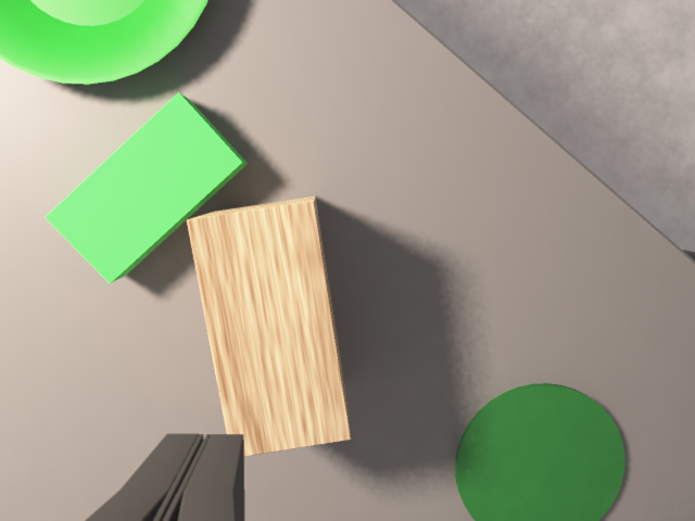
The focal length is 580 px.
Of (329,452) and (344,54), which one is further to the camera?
(329,452)

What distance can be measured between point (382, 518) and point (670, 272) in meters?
0.224

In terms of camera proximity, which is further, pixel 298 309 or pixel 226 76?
pixel 226 76

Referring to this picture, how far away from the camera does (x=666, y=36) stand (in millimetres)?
1222

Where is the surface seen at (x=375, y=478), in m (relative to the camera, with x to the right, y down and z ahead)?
(0.016, 0.131, 0.348)

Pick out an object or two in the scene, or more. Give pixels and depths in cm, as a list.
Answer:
- block (272,325): 26.0 cm
- coaster (540,457): 34.7 cm

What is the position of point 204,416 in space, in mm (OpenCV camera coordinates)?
(-84, 91, 338)

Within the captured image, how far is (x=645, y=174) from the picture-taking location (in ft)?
4.133

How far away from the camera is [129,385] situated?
13.13 inches

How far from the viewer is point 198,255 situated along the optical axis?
25.4 centimetres

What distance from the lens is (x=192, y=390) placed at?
1.101ft

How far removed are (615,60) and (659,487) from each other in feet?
3.594

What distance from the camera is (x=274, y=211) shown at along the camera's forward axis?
25.3 centimetres

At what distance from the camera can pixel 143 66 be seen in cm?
29.2

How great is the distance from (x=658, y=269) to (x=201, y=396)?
27.6 centimetres

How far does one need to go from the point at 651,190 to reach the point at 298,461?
118.1 centimetres

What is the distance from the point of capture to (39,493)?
1.114 ft
